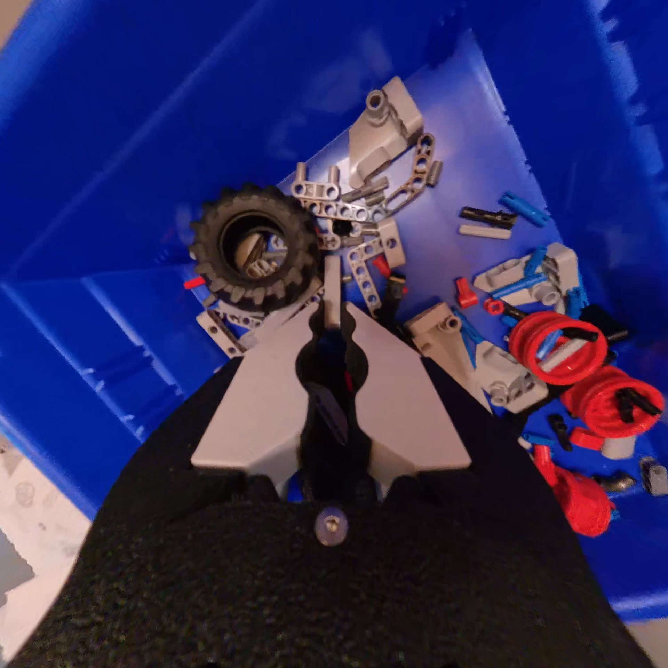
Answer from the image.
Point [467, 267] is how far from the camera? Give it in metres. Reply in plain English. Relative to the camera, point [467, 267] sits at a depth of 0.14 metres.
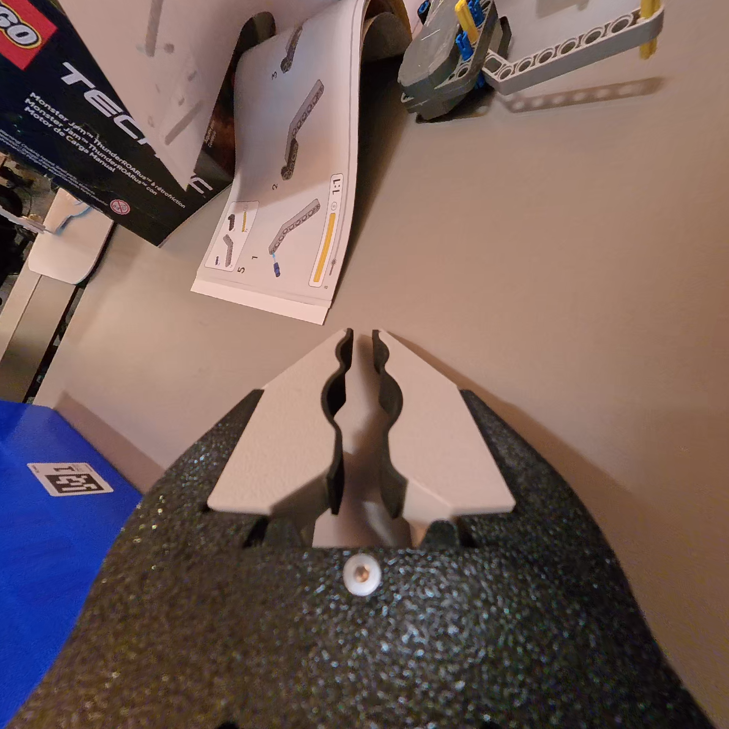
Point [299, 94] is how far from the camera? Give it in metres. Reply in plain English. Relative to the camera, point [299, 94] sits at a depth of 0.18 metres.
